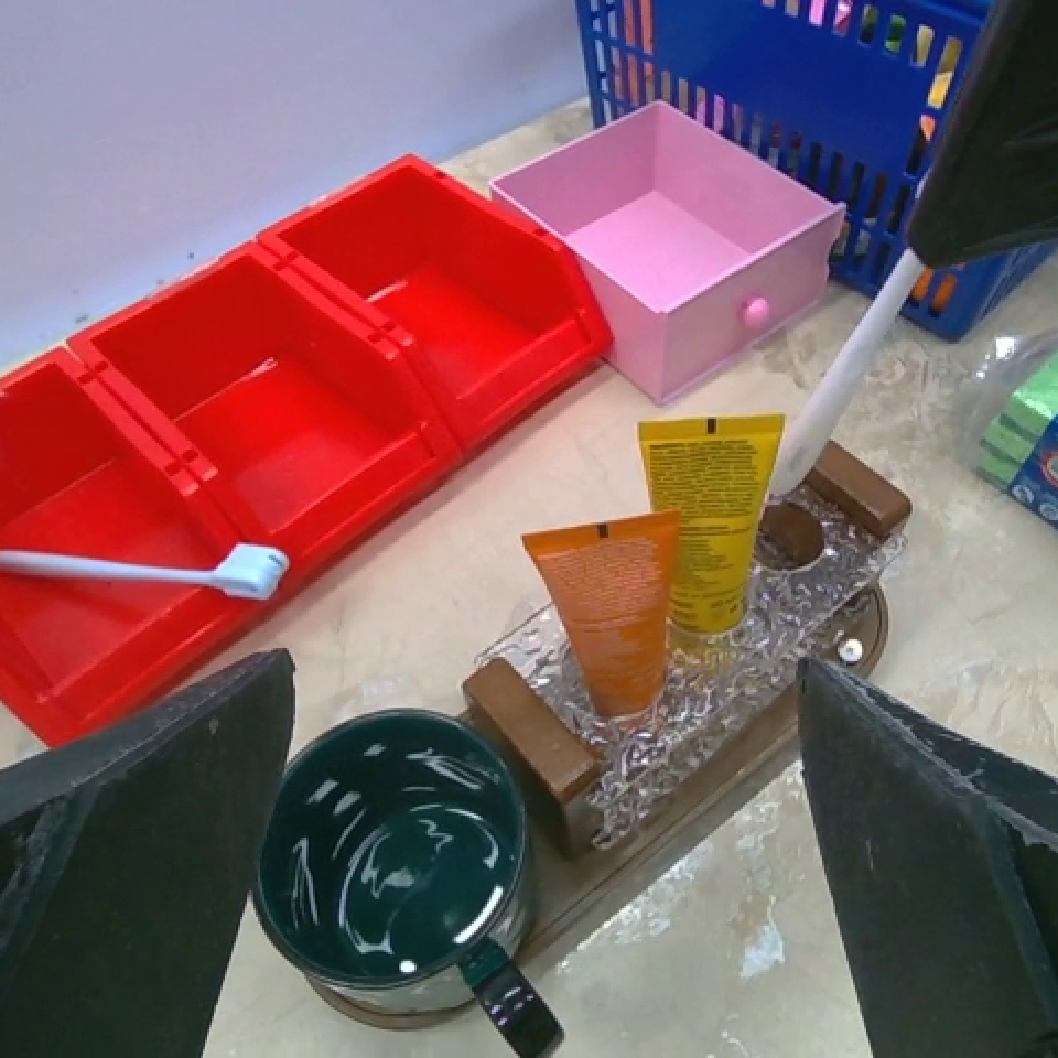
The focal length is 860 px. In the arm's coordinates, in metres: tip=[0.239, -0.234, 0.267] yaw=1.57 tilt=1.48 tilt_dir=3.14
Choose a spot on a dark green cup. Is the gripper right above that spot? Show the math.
Dark green cup: pixel (389, 856)
Where the gripper would land: (591, 965)
Error right in the image ≈ -0.076 m
Error up in the image ≈ 0.031 m
Image right, in the arm's axes = (cos(yaw), sin(yaw)) = (cos(1.57), sin(1.57)) = (0.001, 1.000)
Image up, in the arm's axes = (-sin(yaw), cos(yaw)) = (-1.000, 0.001)
Move = error right * image right + error up * image up = -0.076 * (0.001, 1.000) + 0.031 * (-1.000, 0.001) = (-0.031, -0.076) m
Target = tip + move = (0.239, -0.234) + (-0.031, -0.076) = (0.208, -0.310) m
Length of the move = sqrt((-0.031)^2 + (-0.076)^2) = 0.082 m
Lined up (within 0.02 m)? 0.082 >= 0.02, so no
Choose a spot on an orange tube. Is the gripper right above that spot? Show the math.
Orange tube: pixel (609, 607)
Where the gripper would land: (591, 965)
Error right in the image ≈ 0.012 m
Error up in the image ≈ 0.076 m
Image right, in the arm's axes = (cos(yaw), sin(yaw)) = (cos(1.57), sin(1.57)) = (0.001, 1.000)
Image up, in the arm's axes = (-sin(yaw), cos(yaw)) = (-1.000, 0.001)
Move = error right * image right + error up * image up = 0.012 * (0.001, 1.000) + 0.076 * (-1.000, 0.001) = (-0.076, 0.012) m
Target = tip + move = (0.239, -0.234) + (-0.076, 0.012) = (0.163, -0.222) m
Length of the move = sqrt((-0.076)^2 + 0.012^2) = 0.077 m
Lined up (within 0.02 m)? 0.077 >= 0.02, so no
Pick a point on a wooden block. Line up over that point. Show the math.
Wooden block: pixel (851, 490)
Where the gripper would land: (591, 965)
Error right in the image ≈ 0.114 m
Error up in the image ≈ 0.158 m
Image right, in the arm's axes = (cos(yaw), sin(yaw)) = (cos(1.57), sin(1.57)) = (0.001, 1.000)
Image up, in the arm's axes = (-sin(yaw), cos(yaw)) = (-1.000, 0.001)
Move = error right * image right + error up * image up = 0.114 * (0.001, 1.000) + 0.158 * (-1.000, 0.001) = (-0.158, 0.114) m
Target = tip + move = (0.239, -0.234) + (-0.158, 0.114) = (0.081, -0.120) m
Length of the move = sqrt((-0.158)^2 + 0.114^2) = 0.195 m
Lined up to begin with (within 0.02 m)? 0.195 >= 0.02, so no
